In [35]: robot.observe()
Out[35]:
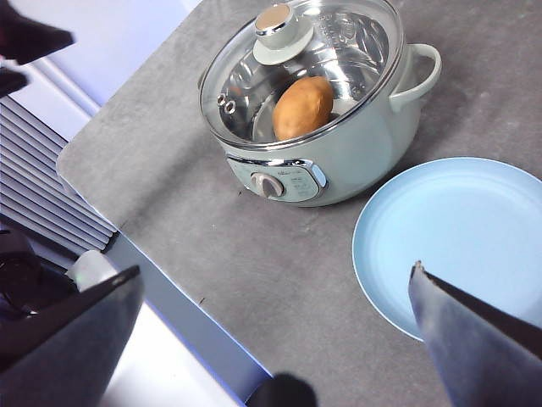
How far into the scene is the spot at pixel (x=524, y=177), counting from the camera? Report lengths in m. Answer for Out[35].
0.380m.
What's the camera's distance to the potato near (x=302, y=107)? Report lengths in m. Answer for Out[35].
0.442m.
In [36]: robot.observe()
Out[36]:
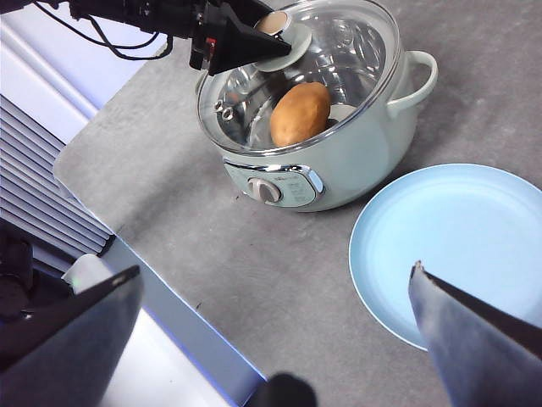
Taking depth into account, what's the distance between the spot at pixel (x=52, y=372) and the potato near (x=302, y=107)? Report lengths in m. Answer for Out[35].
0.395m.
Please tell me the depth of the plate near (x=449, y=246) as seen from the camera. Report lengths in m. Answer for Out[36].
0.394m.
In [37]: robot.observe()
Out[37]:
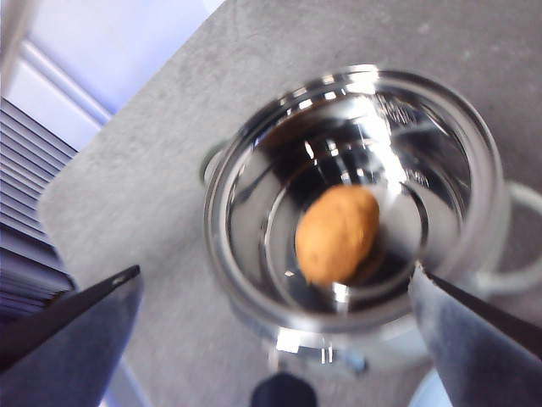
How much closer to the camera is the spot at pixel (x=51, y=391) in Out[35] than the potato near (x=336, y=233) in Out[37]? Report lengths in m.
0.234m.
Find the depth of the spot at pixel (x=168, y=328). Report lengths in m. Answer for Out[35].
0.483m.
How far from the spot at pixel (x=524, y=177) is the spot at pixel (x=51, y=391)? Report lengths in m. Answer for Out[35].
0.422m.
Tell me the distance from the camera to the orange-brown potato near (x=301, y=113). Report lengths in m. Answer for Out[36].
0.442m.
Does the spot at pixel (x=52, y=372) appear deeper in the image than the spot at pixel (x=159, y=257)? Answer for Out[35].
No.
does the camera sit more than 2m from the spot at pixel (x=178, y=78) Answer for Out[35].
No.
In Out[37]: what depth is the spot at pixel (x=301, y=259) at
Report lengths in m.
0.333m.
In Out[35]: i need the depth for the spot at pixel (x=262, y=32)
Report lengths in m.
0.391m.
